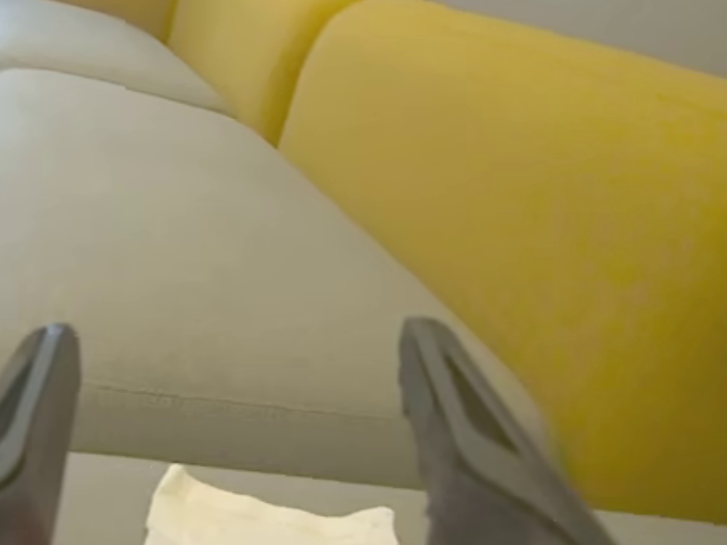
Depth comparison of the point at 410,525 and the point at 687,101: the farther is the point at 687,101.
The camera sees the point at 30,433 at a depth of 3.2 in.
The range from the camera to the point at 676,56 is 49.7 in.
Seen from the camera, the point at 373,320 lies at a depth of 32.1 in.
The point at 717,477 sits 32.1 in from the camera.
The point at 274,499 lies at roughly 18.8 in from the camera.
